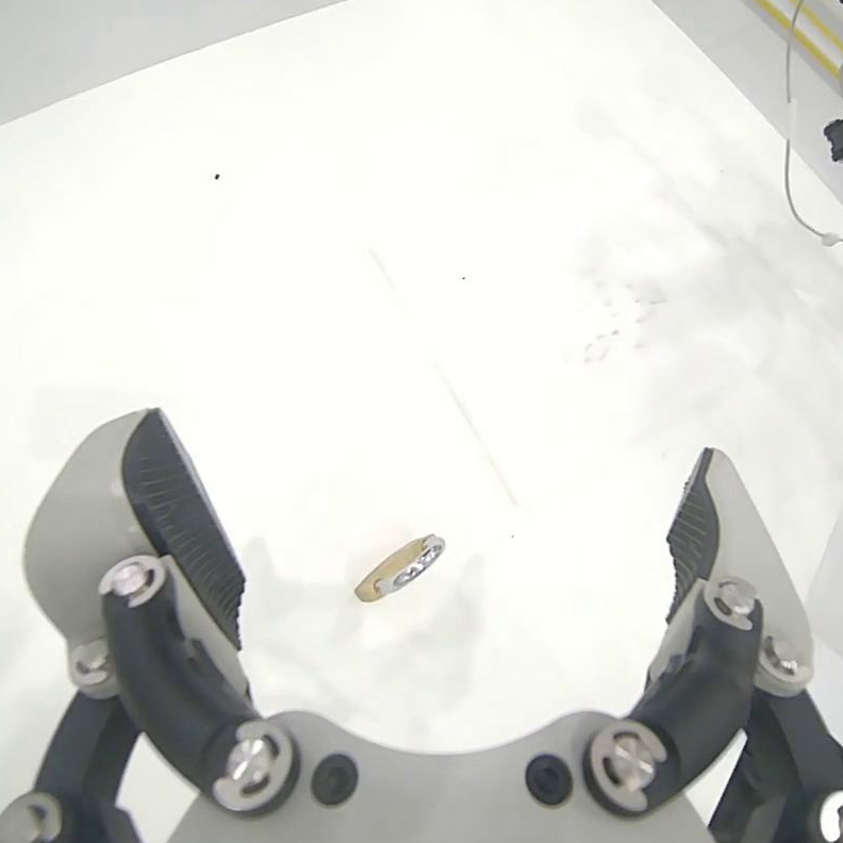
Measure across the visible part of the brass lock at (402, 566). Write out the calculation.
Actual span ~ 5.6 cm
Edges: (359, 600), (440, 538)
Span in the image = sqrt((440 - 359)**2 + (600 - 538)**2) = 102 px
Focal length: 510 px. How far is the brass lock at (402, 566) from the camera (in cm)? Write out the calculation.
Depth = focal length * actual span / span in the image = 510 * 5.6 / 102 = 28.0 cm
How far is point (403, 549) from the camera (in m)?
0.28
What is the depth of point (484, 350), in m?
0.34
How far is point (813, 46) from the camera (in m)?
2.26
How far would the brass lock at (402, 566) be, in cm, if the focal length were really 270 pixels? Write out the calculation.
Depth = focal length * actual span / span in the image = 270 * 5.6 / 102 = 14.8 cm
